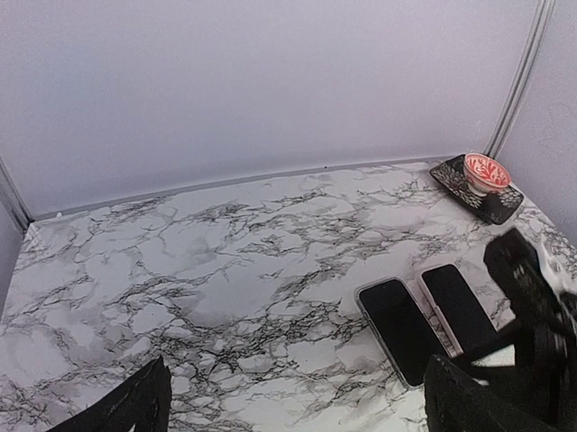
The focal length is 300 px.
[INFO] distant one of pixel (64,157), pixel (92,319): pixel (64,157)
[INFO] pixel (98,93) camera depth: 383 millimetres
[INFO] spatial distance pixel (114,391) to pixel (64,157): 531 millimetres
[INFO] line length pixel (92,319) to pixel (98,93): 341 millimetres
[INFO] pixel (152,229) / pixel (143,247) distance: 40 millimetres
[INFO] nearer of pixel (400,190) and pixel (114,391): pixel (114,391)
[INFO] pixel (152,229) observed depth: 454 millimetres
